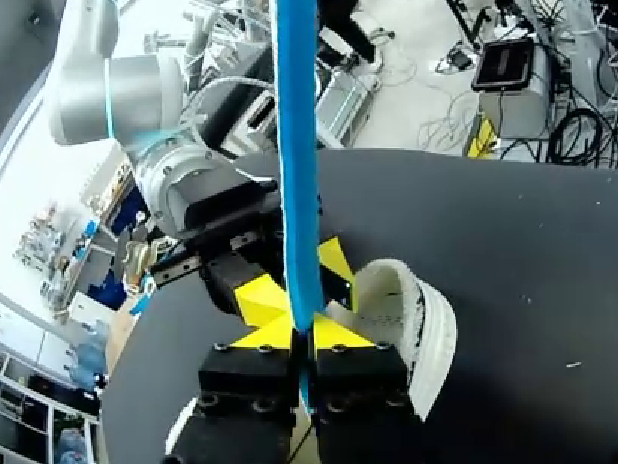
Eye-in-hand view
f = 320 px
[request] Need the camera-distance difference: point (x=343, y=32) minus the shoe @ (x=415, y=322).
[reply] Roughly 1.80 m.
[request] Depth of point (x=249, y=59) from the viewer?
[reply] Roughly 1.33 m from the viewpoint.
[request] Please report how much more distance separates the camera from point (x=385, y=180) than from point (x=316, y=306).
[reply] Estimated 0.19 m.
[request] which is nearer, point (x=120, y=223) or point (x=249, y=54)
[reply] I'd say point (x=249, y=54).
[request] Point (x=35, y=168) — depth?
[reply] Point (x=35, y=168) sits about 3.03 m away.
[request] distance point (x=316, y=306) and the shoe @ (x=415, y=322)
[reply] Estimated: 0.08 m.
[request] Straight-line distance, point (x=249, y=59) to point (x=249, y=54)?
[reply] 0.46 m
